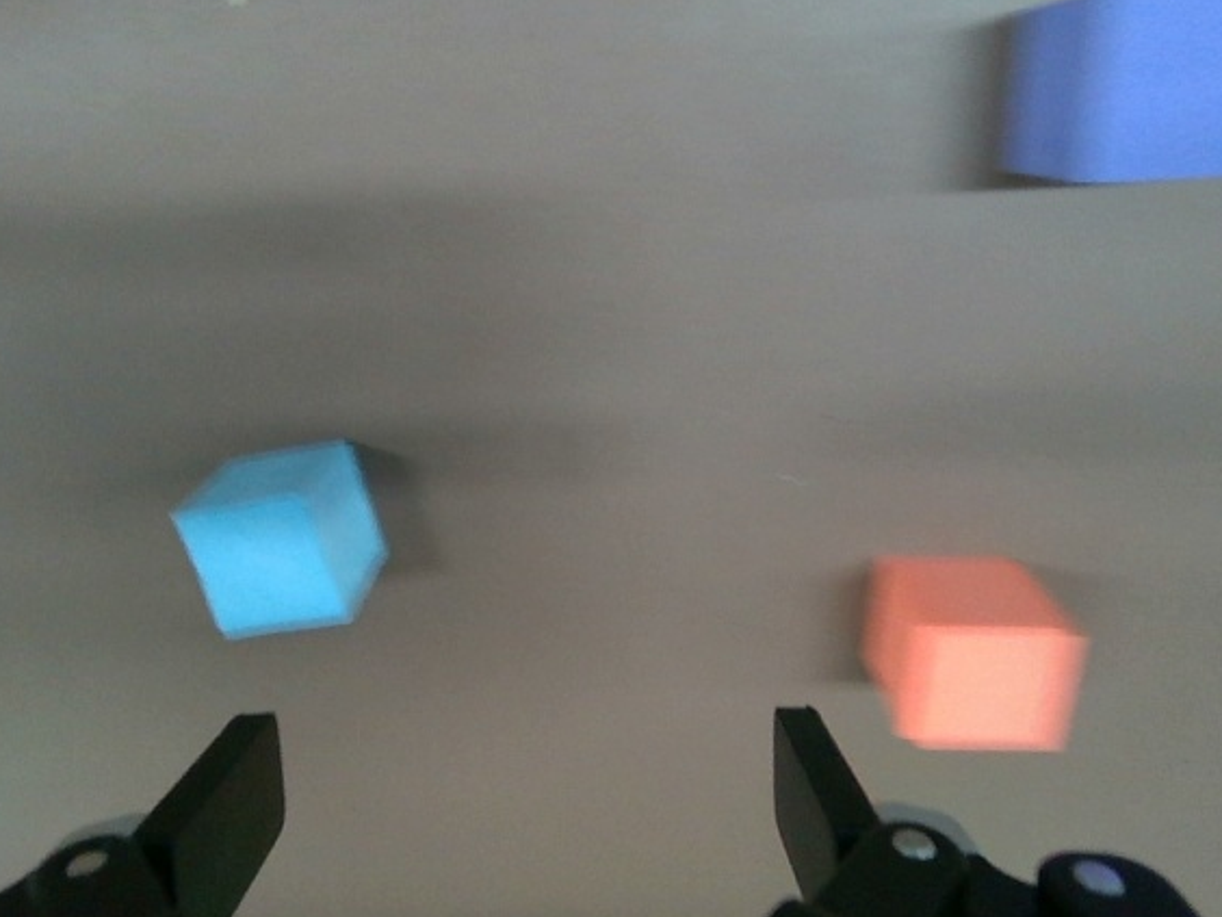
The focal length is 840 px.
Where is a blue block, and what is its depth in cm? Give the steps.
Location: (282, 538)
Opposite edges: (196, 572), (375, 514)
Size in pixels = √((375 - 196)² + (572 - 514)²) = 188 px
Physical size ≈ 8.2 cm
Depth = focal length × physical size / size in pixels = 840 × 8.2 / 188 = 36.6 cm
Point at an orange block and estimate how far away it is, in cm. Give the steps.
Location: (976, 653)
Opposite edges: (971, 747), (976, 557)
Size in pixels = √((976 - 971)² + (747 - 557)²) = 190 px
Physical size ≈ 8.7 cm
Depth = focal length × physical size / size in pixels = 840 × 8.7 / 190 = 38.5 cm
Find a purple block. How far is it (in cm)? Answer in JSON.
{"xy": [1138, 83], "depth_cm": 27.0}
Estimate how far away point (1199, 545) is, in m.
0.394
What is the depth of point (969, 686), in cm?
35.7
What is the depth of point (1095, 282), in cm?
35.3
